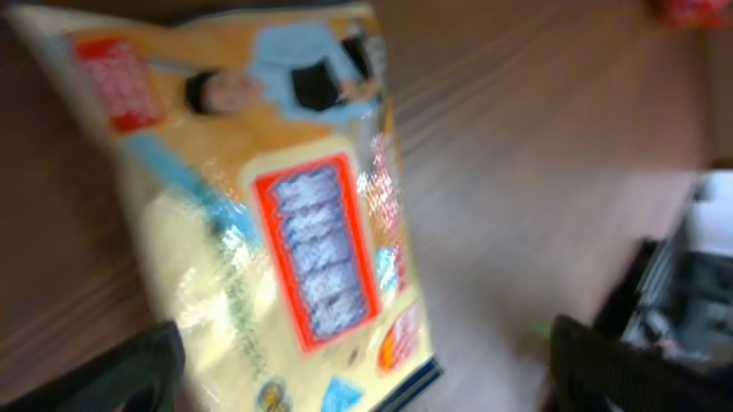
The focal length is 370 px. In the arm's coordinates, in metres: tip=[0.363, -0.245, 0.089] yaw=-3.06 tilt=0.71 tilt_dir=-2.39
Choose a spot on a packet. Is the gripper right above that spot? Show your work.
Packet: at (286, 218)
Spot straight below the gripper: (268, 281)
Offset right in the image ≈ 0.007 m
Offset up in the image ≈ 0.027 m
Image right, in the arm's axes = (cos(yaw), sin(yaw)) = (cos(-3.06), sin(-3.06)) = (-0.997, -0.082)
Image up, in the arm's axes = (-sin(yaw), cos(yaw)) = (0.082, -0.997)
Move = offset right * image right + offset up * image up = 0.007 * (-0.997, -0.082) + 0.027 * (0.082, -0.997) = (-0.005, -0.027) m
Target = tip + move = (0.363, -0.245) + (-0.005, -0.027) = (0.358, -0.272) m
Length of the move = sqrt((-0.005)^2 + (-0.027)^2) = 0.027 m
Lined up (within 0.02 m)? 0.027 >= 0.02, so no
